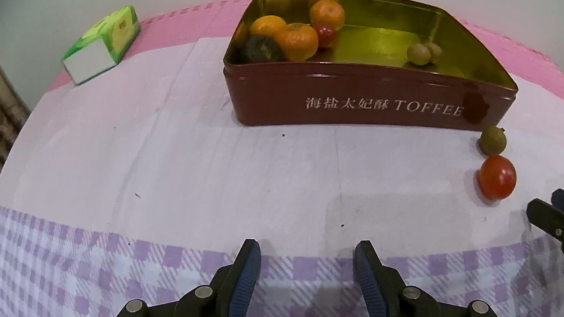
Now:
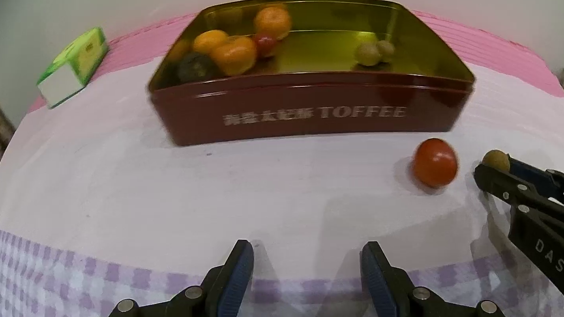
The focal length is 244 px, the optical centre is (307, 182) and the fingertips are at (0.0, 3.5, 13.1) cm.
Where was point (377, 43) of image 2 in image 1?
[426, 45]
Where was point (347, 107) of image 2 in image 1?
[417, 102]
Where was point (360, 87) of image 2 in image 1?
[426, 85]
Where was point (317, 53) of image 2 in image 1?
[370, 48]
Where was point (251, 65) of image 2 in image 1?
[314, 53]
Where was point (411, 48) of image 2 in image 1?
[452, 52]
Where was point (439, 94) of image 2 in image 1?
[489, 99]
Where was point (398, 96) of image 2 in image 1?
[458, 96]
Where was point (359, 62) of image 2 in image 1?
[410, 61]
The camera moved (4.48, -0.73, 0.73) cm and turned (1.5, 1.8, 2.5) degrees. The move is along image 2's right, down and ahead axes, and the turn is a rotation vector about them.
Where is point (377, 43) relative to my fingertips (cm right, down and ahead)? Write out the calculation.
Same point in image 1: (426, 45)
Lens distortion: too large to triangulate
Depth by eye ≈ 20.6 cm
Right of the camera ≈ 7.0 cm
Down from the camera ≈ -13.7 cm
From the fingertips = (right, down, depth) − fingertips = (7.0, -13.7, 20.6) − (0.0, 3.5, 13.1) = (7.0, -17.2, 7.5) cm
Between the fingers? no
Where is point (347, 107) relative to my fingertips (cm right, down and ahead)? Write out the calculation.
Same point in image 1: (417, 102)
Lens distortion: too large to triangulate
Depth by eye ≈ 14.8 cm
Right of the camera ≈ 2.6 cm
Down from the camera ≈ -4.7 cm
From the fingertips = (right, down, depth) − fingertips = (2.6, -4.7, 14.8) − (0.0, 3.5, 13.1) = (2.6, -8.2, 1.7) cm
Between the fingers? no
